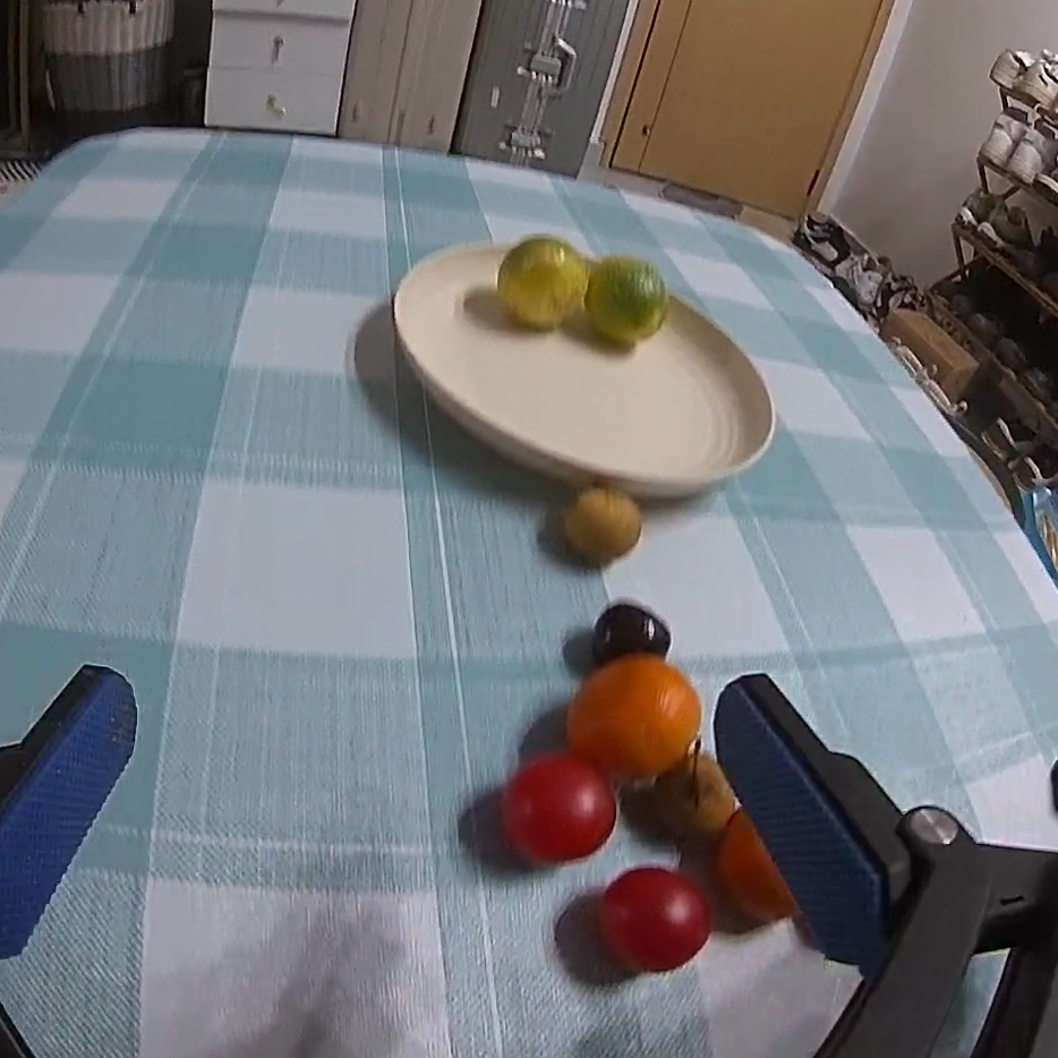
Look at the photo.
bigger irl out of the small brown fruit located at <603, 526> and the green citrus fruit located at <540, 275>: the green citrus fruit
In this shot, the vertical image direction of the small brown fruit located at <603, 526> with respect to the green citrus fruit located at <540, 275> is down.
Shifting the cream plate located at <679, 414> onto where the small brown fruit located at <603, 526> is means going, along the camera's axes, 73 millimetres to the left, 56 millimetres down and 103 millimetres back.
